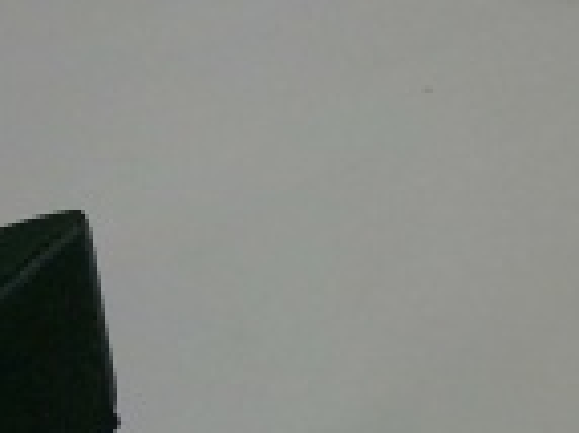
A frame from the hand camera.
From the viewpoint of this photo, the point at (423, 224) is 0.248m away.
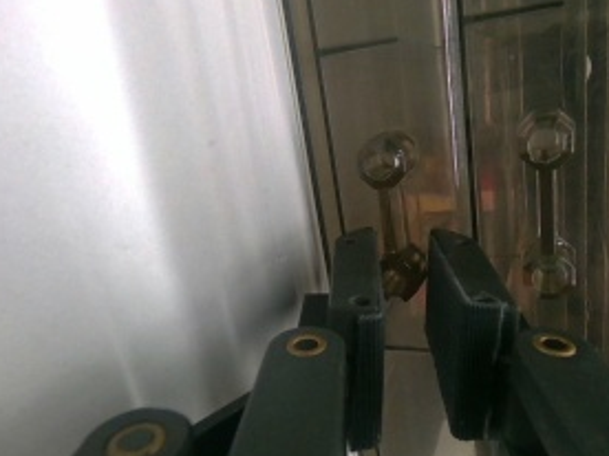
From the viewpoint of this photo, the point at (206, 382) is 0.083m away.
